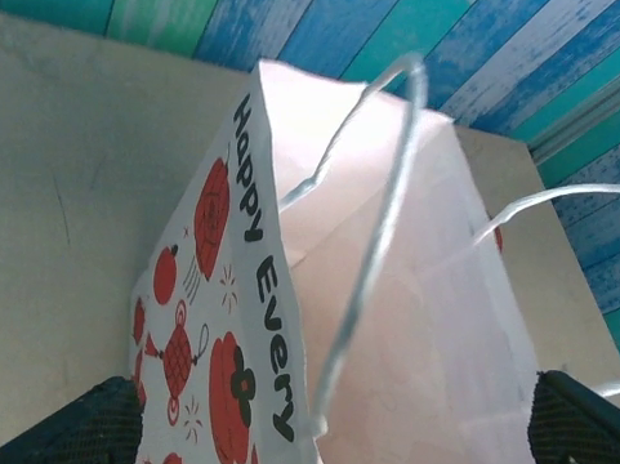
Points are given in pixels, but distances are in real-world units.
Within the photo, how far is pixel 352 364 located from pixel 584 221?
2.320 feet

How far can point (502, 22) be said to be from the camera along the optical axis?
632mm

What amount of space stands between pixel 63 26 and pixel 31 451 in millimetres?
544

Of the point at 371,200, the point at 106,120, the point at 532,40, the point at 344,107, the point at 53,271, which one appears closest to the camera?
the point at 344,107

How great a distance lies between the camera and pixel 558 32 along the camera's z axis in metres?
0.667

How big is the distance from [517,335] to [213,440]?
5.52 inches

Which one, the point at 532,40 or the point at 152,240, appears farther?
the point at 532,40

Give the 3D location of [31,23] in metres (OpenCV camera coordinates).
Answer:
(-0.260, -0.195, 0.476)

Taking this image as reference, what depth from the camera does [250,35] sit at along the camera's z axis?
57.2cm

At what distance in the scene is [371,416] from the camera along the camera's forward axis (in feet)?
0.949

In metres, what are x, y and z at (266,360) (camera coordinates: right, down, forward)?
(-0.015, 0.045, 0.180)

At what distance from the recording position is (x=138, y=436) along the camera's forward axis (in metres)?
0.098

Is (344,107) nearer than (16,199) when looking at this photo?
Yes

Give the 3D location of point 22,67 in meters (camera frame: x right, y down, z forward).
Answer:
(-0.253, -0.145, 0.450)

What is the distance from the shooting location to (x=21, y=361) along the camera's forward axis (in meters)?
0.349

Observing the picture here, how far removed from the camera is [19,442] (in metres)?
0.070

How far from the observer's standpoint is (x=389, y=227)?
0.938 feet

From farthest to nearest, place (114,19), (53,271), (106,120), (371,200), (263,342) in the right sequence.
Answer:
(114,19), (106,120), (53,271), (371,200), (263,342)

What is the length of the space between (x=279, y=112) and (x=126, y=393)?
16.5cm

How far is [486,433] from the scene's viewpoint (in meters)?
0.220

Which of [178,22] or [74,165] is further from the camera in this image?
[178,22]

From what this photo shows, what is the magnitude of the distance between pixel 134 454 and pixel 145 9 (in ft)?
1.691

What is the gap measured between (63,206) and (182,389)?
0.226 m
